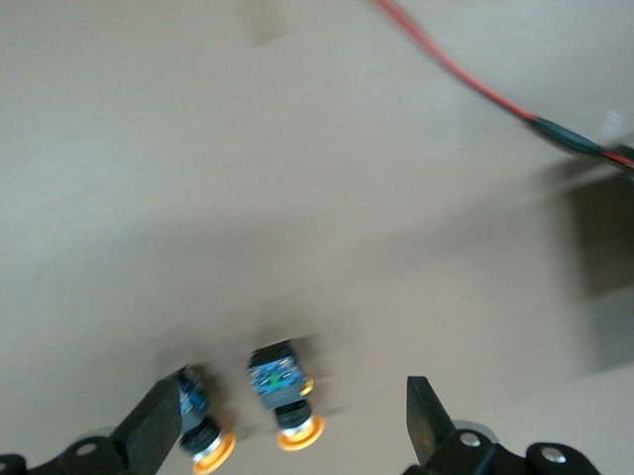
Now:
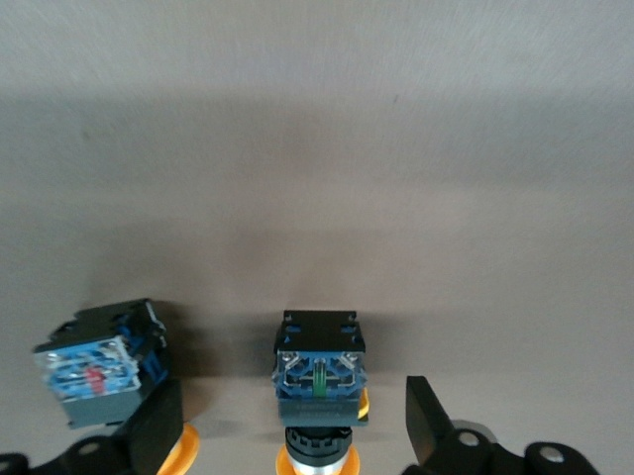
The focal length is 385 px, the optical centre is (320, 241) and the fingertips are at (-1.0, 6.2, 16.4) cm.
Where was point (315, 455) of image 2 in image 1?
[291, 421]
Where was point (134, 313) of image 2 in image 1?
[181, 373]
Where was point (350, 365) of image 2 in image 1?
[288, 365]
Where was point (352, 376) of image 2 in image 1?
[290, 370]
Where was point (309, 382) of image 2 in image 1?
[269, 381]
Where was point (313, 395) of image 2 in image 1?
[274, 387]
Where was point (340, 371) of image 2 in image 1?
[283, 370]
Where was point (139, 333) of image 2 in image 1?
[185, 383]
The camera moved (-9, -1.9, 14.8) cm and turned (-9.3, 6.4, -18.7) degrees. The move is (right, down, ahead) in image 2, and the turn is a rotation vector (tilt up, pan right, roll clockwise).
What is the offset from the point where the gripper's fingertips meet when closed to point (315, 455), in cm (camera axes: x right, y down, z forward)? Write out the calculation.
Match in image 1: (291, 421)
Lens distortion: small
Corrected for the turn = (291, 421) rotated by (9.3, -6.4, 18.7) degrees = (206, 329)
Disparity in y = 329 - 455 = -126 px
Pixels from centre = 329 - 241 = 88 px
Depth = (focal length · move down - pixels from centre · move ahead) / disparity = (385 · (-1.9) - 88 · 14.8) / (-126) = (-731.5 - 1302.4) / (-126) = -2033.9 / (-126) = 16.1 cm
Right of the camera = (x - centre x) · depth / focal length = (315 - 320) · 16.1 / 385 = -0.2 cm
Down from the camera = (y - centre y) · depth / focal length = (455 - 241) · 16.1 / 385 = 8.9 cm
Offset = (right, down, depth) - fingertips = (-0.2, 8.9, 16.1) - (-1.0, 6.2, 16.4) = (0.8, 2.7, -0.3) cm
Would the fingertips close on that exact spot? no
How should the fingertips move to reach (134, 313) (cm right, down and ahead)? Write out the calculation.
Match in image 1: (181, 373)
Lens distortion: small
Corrected for the turn = (181, 373) rotated by (9.3, -6.4, 18.7) degrees = (110, 254)
Disparity in y = 254 - 313 = -59 px
Pixels from centre = 254 - 241 = 13 px
Depth = (focal length · move down - pixels from centre · move ahead) / disparity = (385 · (-1.9) - 13 · 14.8) / (-59) = (-731.5 - 192.4) / (-59) = -923.9 / (-59) = 15.7 cm
Right of the camera = (x - centre x) · depth / focal length = (134 - 320) · 15.7 / 385 = -7.6 cm
Down from the camera = (y - centre y) · depth / focal length = (313 - 241) · 15.7 / 385 = 2.9 cm
Offset = (right, down, depth) - fingertips = (-7.6, 2.9, 15.7) - (-1.0, 6.2, 16.4) = (-6.6, -3.3, -0.7) cm
Would the fingertips close on that exact spot? no
